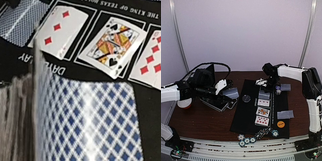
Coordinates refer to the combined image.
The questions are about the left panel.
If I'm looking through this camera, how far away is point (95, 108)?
0.083 meters.
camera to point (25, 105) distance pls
0.073 meters.
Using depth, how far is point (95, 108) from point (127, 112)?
0.011 meters.
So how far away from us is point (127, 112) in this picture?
0.086 meters.
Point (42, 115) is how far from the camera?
0.080 meters.
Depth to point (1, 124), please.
0.067 meters.
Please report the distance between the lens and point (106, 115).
0.084 meters.
